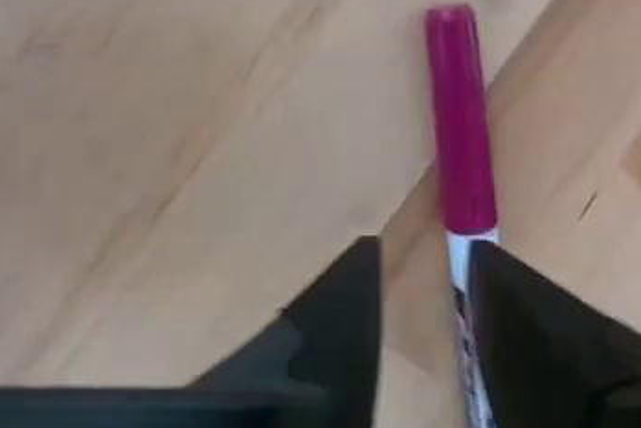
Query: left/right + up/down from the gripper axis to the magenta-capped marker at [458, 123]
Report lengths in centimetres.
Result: You'd move 0.5 centimetres to the right and 2.3 centimetres up.
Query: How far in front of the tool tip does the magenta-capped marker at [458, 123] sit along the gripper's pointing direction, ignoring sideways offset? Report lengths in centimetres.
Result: 2.0 centimetres or so.
